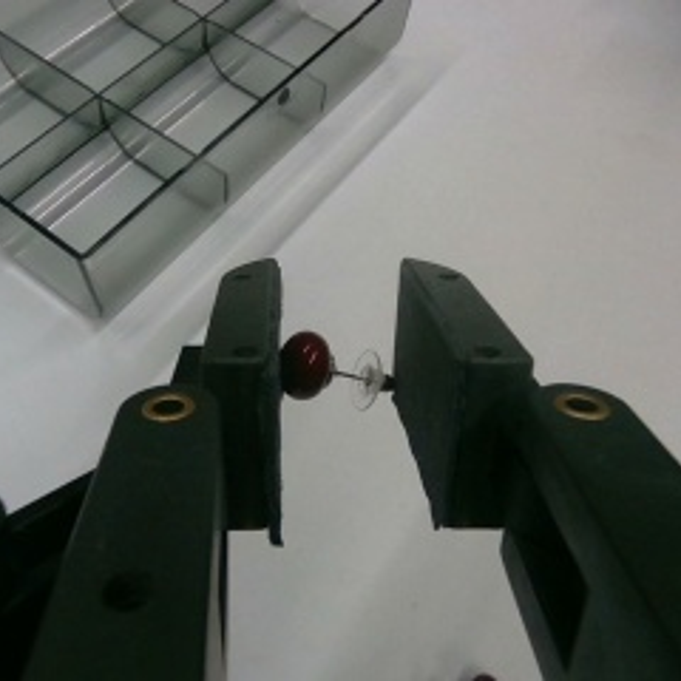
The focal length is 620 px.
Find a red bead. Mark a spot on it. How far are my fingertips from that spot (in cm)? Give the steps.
Where the fingertips would meet: at (350, 351), depth: about 11.2 cm
Red bead: at (305, 356), depth: about 10.3 cm
Ahead = object depth - fingertip depth = 10.3 - 11.2 = -0.9 cm
Right of the fingertips: about -0.8 cm
Down from the fingertips: about 0.1 cm
Total distance = sqrt(ahead^2 + right^2 + down^2) = sqrt((-0.9)^2 + (-0.8)^2 + 0.1^2) = 1.2 cm
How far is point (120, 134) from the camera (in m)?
0.236
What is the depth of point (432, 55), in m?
0.287
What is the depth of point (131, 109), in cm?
25.1
